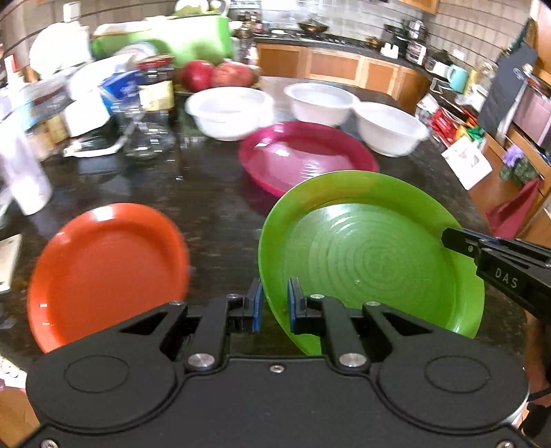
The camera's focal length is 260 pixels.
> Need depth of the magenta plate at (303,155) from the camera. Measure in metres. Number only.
0.363
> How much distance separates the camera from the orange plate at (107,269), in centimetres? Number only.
21.6
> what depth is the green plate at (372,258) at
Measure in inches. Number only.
7.3
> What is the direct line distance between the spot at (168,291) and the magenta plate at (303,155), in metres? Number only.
0.260
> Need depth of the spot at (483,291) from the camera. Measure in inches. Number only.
5.9
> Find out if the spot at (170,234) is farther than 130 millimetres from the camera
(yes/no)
yes
